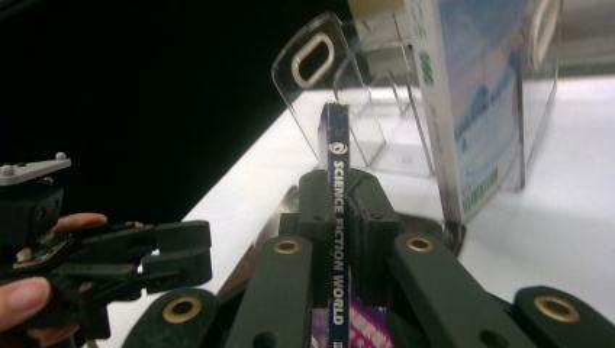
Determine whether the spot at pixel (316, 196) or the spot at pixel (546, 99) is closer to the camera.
It looks like the spot at pixel (316, 196) is nearer.
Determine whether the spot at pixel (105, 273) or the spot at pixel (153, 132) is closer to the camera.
It looks like the spot at pixel (105, 273) is nearer.
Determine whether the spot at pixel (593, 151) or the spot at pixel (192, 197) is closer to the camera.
It looks like the spot at pixel (593, 151) is nearer.
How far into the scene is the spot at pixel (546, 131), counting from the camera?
About 30.5 cm.
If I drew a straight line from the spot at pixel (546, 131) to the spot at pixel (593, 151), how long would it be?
They're about 4.4 cm apart.
